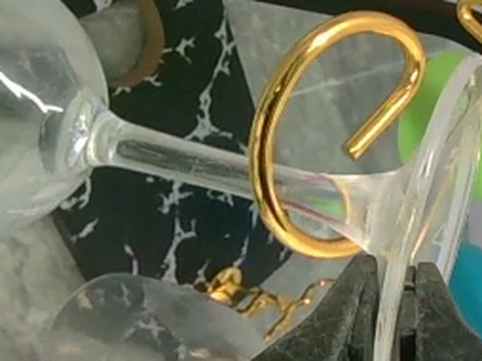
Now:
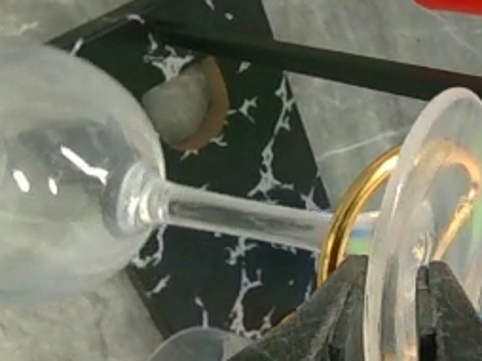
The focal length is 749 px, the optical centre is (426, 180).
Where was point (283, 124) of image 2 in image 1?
[223, 68]
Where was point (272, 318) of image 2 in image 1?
[206, 272]
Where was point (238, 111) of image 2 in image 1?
[174, 50]
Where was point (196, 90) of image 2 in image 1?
[124, 26]
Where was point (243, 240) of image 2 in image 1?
[178, 186]
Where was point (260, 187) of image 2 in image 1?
[197, 132]
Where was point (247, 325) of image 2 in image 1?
[180, 278]
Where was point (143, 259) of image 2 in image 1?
[69, 201]
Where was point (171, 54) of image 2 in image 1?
out of view
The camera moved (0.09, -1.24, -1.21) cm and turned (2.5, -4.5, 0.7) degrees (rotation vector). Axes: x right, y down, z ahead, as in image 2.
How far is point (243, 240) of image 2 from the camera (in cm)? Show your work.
Same point in image 1: (178, 186)
Lens distortion: small
Corrected for the turn = (178, 186) rotated by (-2.5, 4.5, -0.7) degrees = (242, 221)
Parallax in y = 221 - 240 = -19 px
Pixels from centre = 221 - 180 = 41 px
Depth = (focal length * move down - pixels from centre * move ahead) / parallax = (749 * (-1.24) - 41 * (-1.21)) / (-19) = (-928.76 - (-49.61)) / (-19) = -879.15 / (-19) = 46.3 cm
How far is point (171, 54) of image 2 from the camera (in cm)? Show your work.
Same point in image 1: out of view, so can't triangulate
Estimated depth ≈ 40.4 cm
